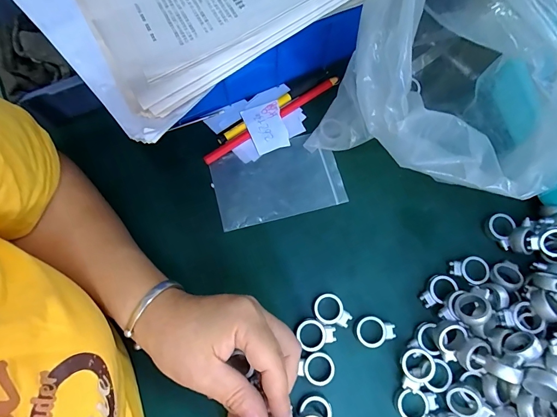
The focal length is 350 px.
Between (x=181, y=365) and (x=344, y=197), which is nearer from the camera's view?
(x=181, y=365)

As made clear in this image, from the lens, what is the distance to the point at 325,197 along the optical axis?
13.50 inches

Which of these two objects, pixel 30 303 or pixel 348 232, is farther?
pixel 348 232

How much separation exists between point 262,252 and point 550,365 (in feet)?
0.792

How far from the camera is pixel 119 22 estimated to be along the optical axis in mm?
286

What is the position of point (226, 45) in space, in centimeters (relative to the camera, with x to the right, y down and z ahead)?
(-3.8, -12.0, 25.4)

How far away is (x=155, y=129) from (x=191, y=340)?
15.1cm

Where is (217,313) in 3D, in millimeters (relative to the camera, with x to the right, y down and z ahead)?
(-40, 69, 226)

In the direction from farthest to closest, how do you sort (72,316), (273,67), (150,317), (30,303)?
(273,67) > (150,317) > (72,316) > (30,303)

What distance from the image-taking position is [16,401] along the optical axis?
165mm

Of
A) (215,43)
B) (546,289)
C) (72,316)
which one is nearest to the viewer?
(72,316)

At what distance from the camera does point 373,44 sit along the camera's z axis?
0.781ft

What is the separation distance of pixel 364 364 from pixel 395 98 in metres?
0.219

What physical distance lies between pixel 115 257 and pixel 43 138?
0.344 feet

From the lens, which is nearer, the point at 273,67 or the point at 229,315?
the point at 229,315

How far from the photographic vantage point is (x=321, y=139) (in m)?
0.353

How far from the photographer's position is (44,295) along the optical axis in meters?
0.194

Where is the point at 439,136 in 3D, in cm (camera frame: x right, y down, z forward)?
(11.0, -4.9, 23.7)

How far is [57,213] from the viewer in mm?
263

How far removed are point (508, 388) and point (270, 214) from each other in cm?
24.9

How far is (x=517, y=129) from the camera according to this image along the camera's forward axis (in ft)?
0.897

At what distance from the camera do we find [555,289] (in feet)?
0.927

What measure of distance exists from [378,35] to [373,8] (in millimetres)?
20
